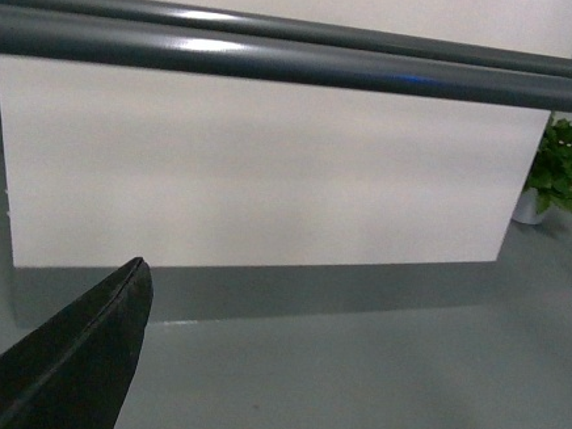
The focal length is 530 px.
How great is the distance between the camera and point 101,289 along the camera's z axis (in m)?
0.087

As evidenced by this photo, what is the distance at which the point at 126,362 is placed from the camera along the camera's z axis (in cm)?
9.3

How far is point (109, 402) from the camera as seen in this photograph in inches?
3.49

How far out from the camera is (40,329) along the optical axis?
78 mm

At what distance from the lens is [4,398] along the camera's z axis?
0.067 metres

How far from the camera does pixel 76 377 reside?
0.252 ft

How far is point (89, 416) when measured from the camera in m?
0.082
